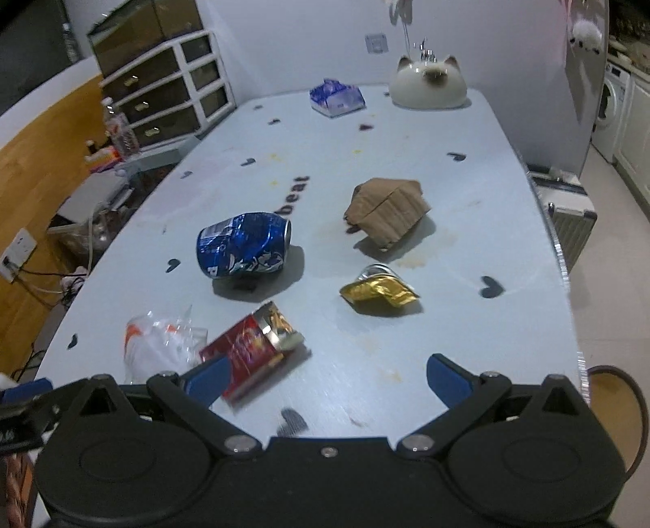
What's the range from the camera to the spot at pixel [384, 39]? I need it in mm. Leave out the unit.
595
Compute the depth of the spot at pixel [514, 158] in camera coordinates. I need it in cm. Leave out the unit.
40.5
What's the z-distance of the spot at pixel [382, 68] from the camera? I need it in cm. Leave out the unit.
66.6
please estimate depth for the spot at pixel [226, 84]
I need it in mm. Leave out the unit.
759
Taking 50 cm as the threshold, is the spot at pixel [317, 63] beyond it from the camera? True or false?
true
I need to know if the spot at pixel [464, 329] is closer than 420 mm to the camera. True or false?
true
